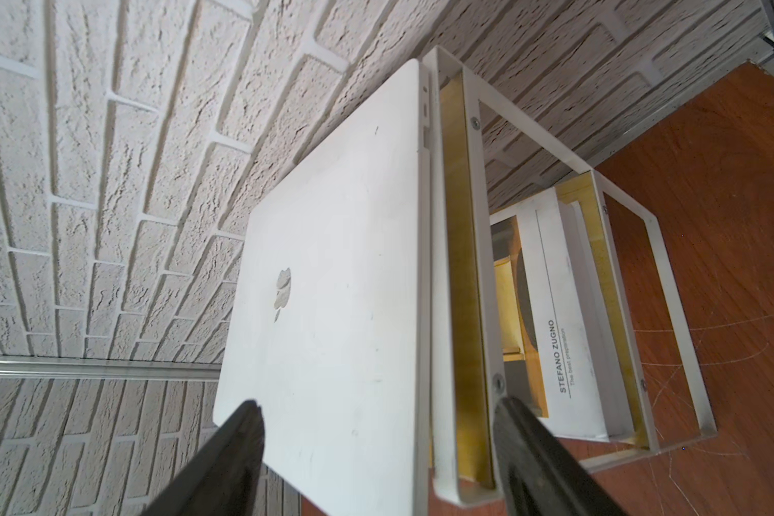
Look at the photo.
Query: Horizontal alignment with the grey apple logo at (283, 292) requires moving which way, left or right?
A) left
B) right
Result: A)
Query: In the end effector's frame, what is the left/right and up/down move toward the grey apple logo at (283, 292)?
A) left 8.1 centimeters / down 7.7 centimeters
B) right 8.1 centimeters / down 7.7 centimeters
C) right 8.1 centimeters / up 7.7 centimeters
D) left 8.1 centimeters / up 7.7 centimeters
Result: A)
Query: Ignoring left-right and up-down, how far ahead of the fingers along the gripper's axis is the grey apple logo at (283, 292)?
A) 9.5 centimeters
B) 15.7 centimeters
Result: B)
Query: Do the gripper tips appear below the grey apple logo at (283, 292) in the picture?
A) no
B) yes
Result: B)
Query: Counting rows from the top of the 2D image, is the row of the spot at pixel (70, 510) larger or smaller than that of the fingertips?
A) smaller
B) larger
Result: B)
